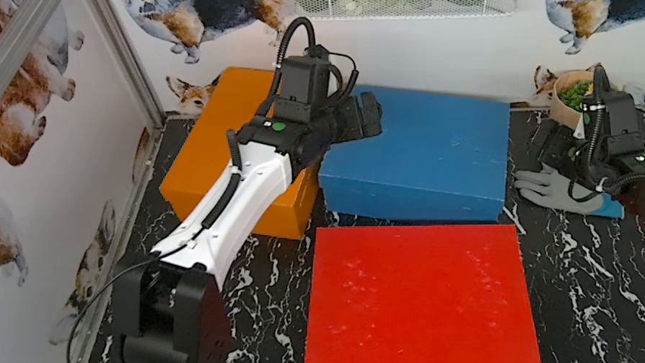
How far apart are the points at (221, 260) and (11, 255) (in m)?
0.463
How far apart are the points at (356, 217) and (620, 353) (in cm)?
52.1
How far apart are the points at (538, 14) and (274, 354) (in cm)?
81.8
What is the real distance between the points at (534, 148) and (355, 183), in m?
0.335
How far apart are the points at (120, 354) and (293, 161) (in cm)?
26.0
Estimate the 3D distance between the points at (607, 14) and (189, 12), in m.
0.844
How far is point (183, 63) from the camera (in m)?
1.160
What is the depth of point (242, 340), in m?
0.904
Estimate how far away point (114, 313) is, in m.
0.490
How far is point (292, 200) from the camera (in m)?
0.940
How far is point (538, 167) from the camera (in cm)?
112.2
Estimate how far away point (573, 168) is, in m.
0.773
